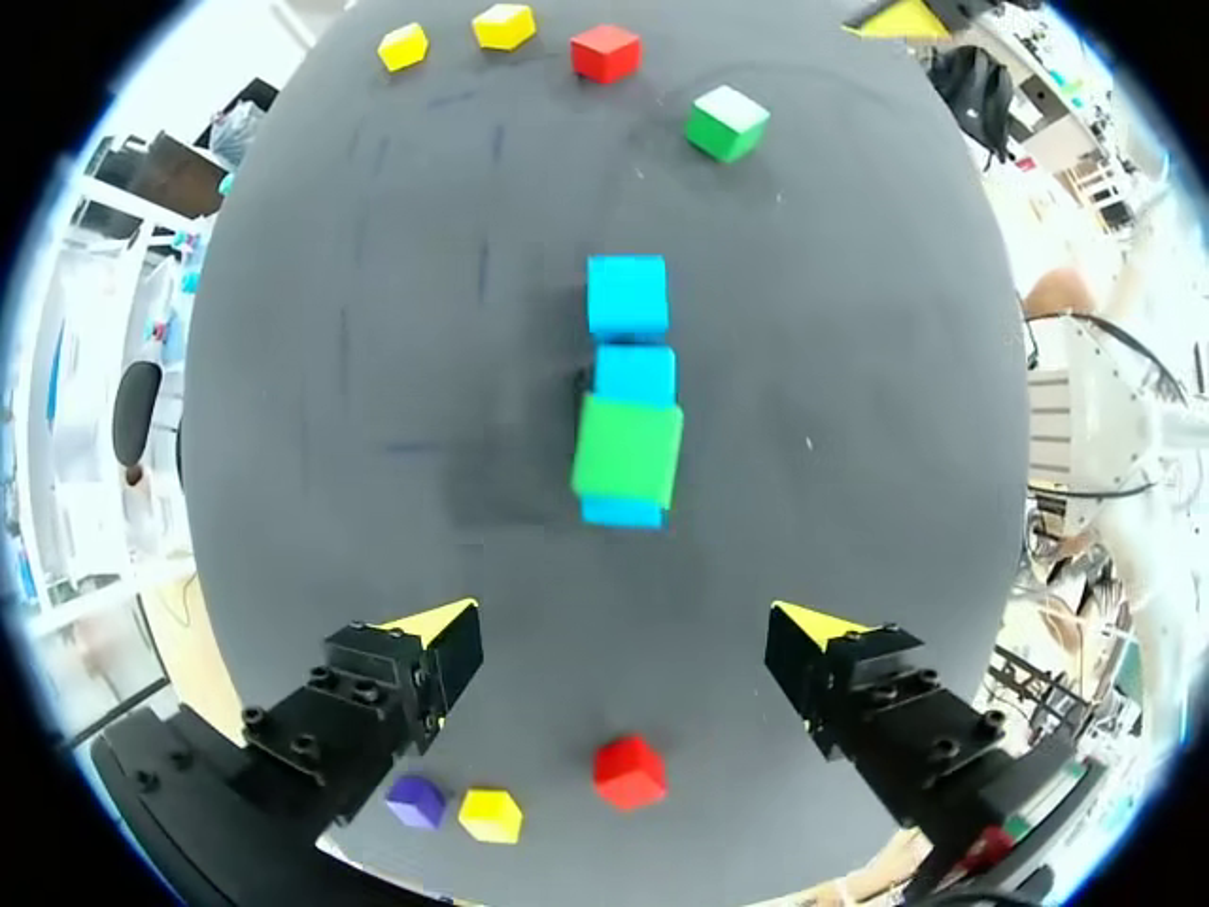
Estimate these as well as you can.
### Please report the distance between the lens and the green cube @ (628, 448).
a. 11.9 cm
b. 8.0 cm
a.

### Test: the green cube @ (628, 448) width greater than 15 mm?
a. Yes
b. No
a.

